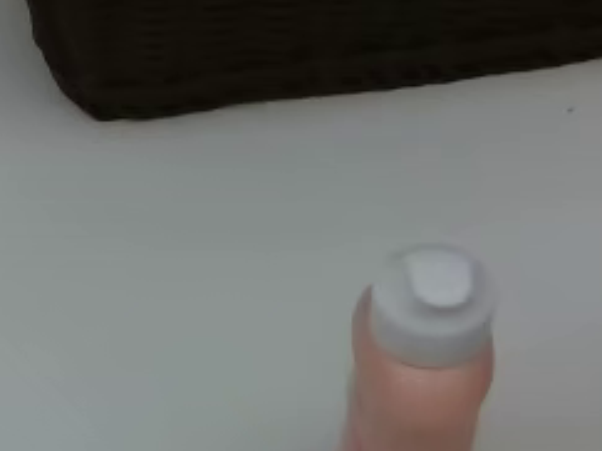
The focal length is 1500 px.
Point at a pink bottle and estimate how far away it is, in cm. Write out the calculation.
Position in the image: (419, 434)
Opposite edges: (345, 417), (475, 432)
Apparent size = √((475 - 345)² + (432 - 417)²) = 131 px
Real size ≈ 3.2 cm
Depth = focal length × real size / apparent size = 1500 × 3.2 / 131 = 36.6 cm
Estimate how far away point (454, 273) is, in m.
0.34
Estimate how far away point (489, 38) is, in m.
0.55
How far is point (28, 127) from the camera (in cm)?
56.4
